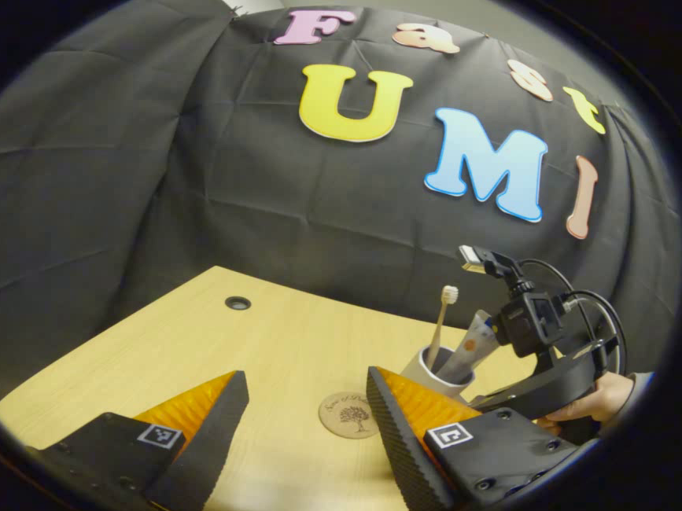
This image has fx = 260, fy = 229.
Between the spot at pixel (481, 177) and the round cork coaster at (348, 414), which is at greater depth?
spot at pixel (481, 177)
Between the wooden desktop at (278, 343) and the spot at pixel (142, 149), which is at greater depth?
spot at pixel (142, 149)
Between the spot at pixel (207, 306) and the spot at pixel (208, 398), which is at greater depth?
spot at pixel (207, 306)
